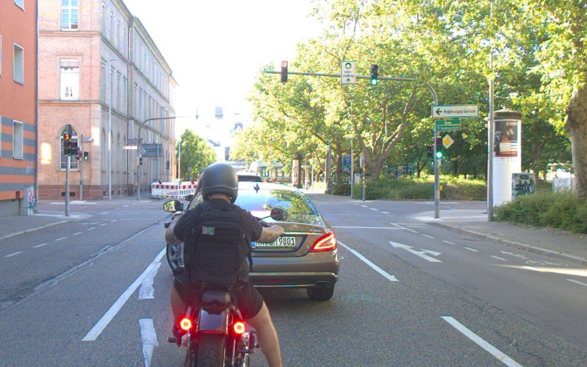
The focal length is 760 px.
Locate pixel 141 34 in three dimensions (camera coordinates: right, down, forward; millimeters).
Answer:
(-13052, -12216, 64384)

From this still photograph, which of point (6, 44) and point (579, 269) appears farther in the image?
point (6, 44)

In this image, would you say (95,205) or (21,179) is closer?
(21,179)

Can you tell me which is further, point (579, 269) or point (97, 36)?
point (97, 36)

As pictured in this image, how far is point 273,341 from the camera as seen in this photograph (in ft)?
17.5

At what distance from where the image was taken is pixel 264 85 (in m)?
74.9

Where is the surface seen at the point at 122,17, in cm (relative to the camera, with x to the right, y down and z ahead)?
(-1286, -1189, 5629)

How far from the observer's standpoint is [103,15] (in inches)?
1920

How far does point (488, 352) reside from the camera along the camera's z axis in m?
6.90

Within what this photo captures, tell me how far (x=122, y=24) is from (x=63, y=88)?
10202 mm

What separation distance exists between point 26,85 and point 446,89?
29.9m

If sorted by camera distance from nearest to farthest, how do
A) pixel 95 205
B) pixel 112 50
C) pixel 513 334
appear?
pixel 513 334
pixel 95 205
pixel 112 50

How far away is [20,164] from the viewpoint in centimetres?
2842

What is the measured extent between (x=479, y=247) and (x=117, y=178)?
132 feet

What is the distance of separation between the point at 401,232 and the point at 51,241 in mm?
9948

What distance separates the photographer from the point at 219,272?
4.85m

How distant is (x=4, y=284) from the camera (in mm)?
11161

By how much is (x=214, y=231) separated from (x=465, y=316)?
15.9 ft

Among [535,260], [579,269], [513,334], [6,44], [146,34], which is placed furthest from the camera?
[146,34]

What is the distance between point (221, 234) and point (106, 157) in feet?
154

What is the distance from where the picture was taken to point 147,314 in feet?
28.0

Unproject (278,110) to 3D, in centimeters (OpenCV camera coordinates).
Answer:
(-157, -702, 7633)

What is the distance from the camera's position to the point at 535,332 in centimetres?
791
